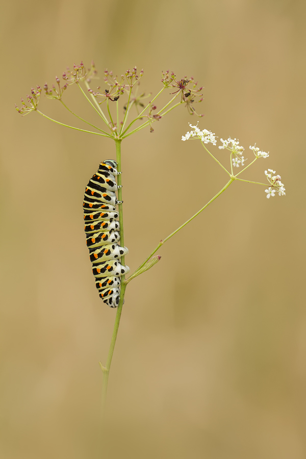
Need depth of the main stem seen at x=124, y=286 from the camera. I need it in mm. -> 128 millimetres.
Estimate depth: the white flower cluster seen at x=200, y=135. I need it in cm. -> 13.3 centimetres.
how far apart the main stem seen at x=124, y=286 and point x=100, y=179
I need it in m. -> 0.037 metres.
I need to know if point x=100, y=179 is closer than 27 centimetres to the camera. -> Yes.
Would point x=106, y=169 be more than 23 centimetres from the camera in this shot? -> No.
